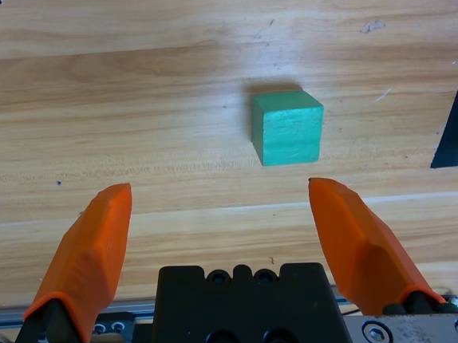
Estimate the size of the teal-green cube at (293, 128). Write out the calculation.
True size ≈ 4.9 cm
Endpoints: (252, 128), (321, 128)
Size in the image = 321 - 252 = 69 px
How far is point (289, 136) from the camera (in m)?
0.21
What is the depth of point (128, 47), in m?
0.22
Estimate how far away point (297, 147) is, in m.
0.22
